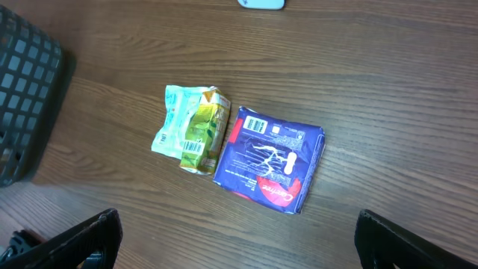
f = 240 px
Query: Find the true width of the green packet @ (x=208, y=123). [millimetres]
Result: 58 mm
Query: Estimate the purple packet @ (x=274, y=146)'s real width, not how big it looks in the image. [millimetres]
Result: 125 mm
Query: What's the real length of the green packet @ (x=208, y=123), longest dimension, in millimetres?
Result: 138 mm
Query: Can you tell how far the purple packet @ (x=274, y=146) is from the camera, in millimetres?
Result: 328 mm
